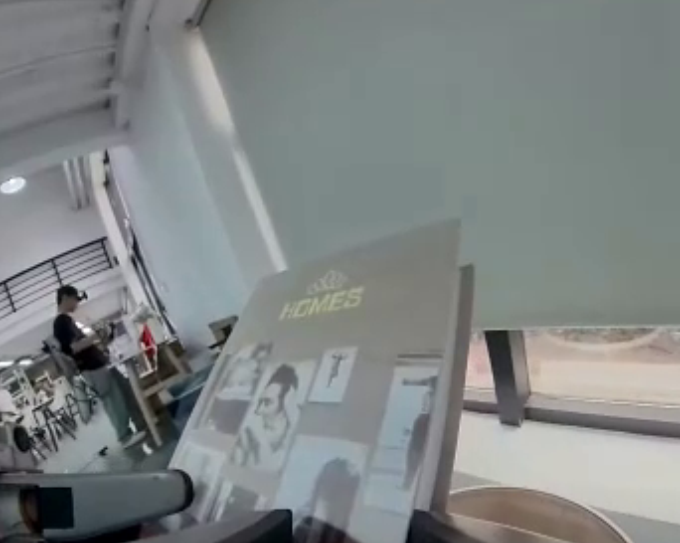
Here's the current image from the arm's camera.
* **nearer the camera, the tilted book located at (331, 382) or point (181, 122):** The tilted book located at (331, 382).
* **distant one of point (498, 432), point (358, 263):** Point (498, 432).
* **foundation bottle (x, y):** Not in frame.
